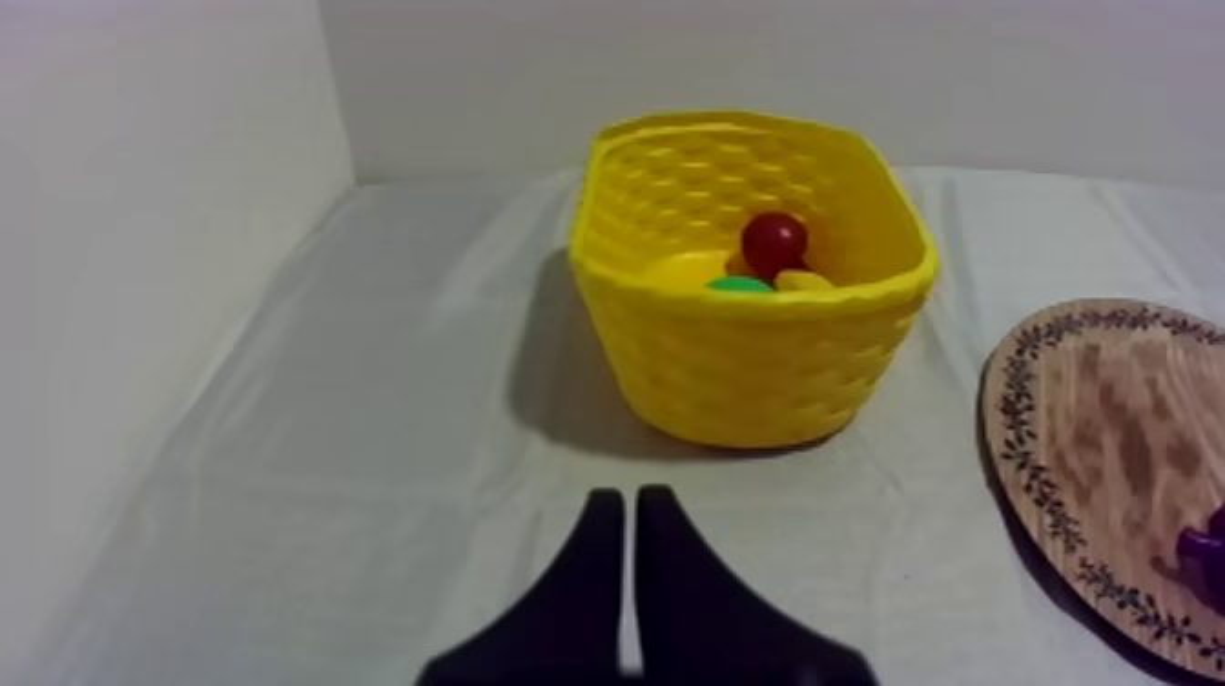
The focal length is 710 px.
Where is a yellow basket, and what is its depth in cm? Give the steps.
Location: (746, 367)
Edges: (576, 280), (932, 280)
Apparent span = 932 - 576 = 356 px
True span ≈ 16.5 cm
Distance from the camera = focal length · true span / apparent span = 710 · 16.5 / 356 = 32.9 cm
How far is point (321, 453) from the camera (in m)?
0.404
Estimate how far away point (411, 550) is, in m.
0.342
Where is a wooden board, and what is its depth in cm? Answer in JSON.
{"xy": [1103, 380], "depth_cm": 37.1}
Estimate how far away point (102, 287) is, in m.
0.362
